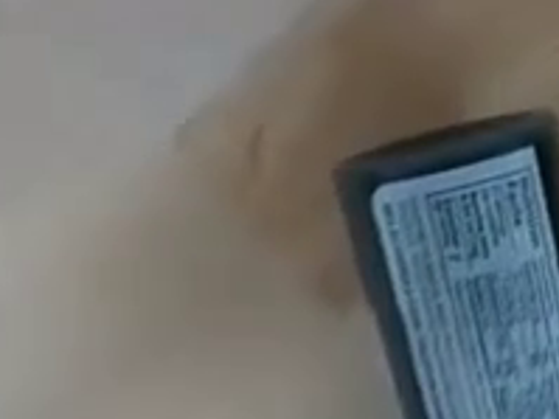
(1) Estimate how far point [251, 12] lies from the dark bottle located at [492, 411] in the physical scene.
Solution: Approximately 0.075 m.
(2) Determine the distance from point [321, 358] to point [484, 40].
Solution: Estimated: 0.061 m.
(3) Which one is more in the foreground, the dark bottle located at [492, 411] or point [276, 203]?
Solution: The dark bottle located at [492, 411] is nearer the lens.
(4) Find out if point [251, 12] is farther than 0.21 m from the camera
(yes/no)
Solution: no
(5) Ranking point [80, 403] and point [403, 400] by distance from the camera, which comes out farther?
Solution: Point [80, 403].
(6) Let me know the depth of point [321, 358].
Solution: Roughly 0.161 m from the viewpoint.
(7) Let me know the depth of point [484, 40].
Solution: The camera is 0.151 m from point [484, 40].
